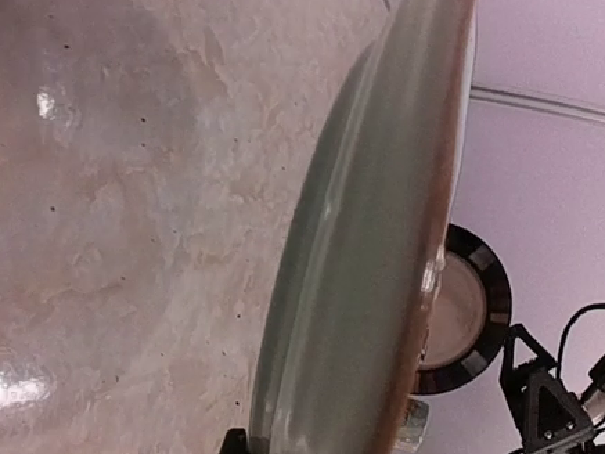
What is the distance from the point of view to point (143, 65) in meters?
0.219

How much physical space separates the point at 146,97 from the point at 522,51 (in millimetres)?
658

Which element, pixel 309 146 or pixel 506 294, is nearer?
pixel 309 146

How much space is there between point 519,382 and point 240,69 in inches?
14.96

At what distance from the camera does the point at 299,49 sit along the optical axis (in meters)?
0.374

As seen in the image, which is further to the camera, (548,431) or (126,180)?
(548,431)

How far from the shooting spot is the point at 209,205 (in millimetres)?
307

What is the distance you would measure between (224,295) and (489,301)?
38.3 cm

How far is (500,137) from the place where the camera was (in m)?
0.896

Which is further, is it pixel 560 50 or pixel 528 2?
pixel 560 50

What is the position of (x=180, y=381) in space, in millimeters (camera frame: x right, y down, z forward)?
(-83, 108, 322)

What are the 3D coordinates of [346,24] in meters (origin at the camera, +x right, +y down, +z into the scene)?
(0.046, -0.202, 0.459)

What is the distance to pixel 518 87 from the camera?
2.789 ft

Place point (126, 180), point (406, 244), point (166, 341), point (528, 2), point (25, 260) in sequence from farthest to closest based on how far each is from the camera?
1. point (528, 2)
2. point (166, 341)
3. point (126, 180)
4. point (25, 260)
5. point (406, 244)

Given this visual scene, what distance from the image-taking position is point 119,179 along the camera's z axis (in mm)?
224

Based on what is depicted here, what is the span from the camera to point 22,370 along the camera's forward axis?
188 mm

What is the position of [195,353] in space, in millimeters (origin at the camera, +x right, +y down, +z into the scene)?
(-74, 90, 332)

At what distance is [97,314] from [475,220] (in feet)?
2.642

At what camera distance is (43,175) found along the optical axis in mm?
180

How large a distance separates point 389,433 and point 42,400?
0.209m

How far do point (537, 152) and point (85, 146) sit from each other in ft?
2.878

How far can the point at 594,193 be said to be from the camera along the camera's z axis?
82.9 cm

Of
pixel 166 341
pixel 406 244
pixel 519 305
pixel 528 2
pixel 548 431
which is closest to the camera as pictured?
pixel 406 244
